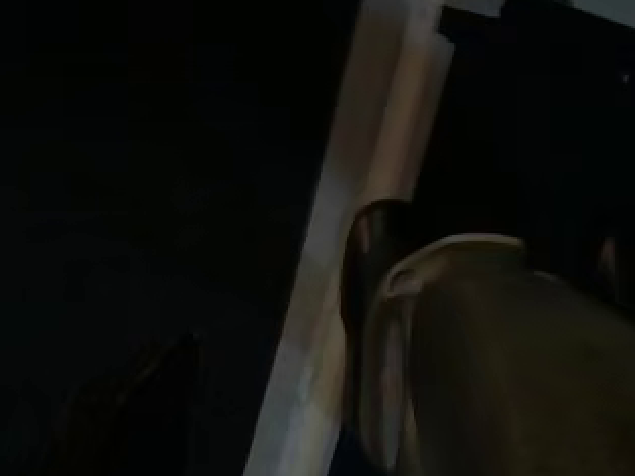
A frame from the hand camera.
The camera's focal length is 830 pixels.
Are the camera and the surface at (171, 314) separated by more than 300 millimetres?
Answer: yes
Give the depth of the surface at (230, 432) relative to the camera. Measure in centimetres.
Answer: around 64.3 centimetres
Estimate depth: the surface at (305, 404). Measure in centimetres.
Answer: around 64.2 centimetres
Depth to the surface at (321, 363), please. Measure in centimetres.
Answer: around 63.7 centimetres
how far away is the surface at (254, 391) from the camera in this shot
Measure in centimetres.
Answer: around 64.0 centimetres
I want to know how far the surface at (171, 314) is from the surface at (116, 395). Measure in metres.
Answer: around 0.547 metres
